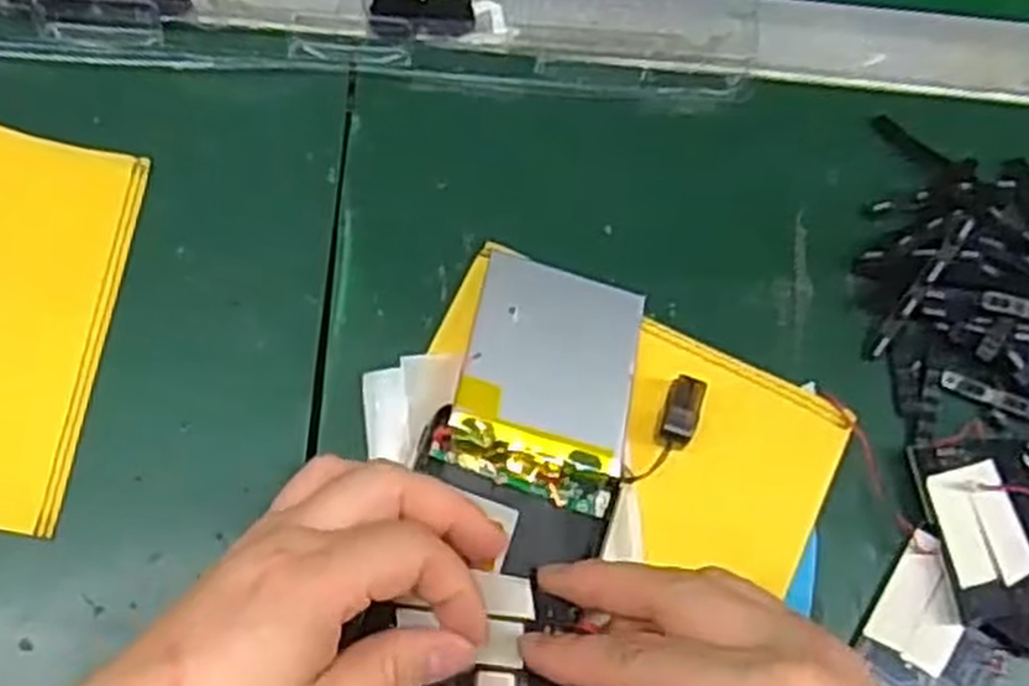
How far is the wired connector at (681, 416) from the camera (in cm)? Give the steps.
Edge pixels: (691, 376), (670, 449)
Real size: about 2.7 cm
Apparent size = sqrt((691 - 670)^2 + (449 - 376)^2) = 76 px
Focal length: about 970 px
Depth = focal length * real size / apparent size = 970 * 2.7 / 76 = 34.5 cm
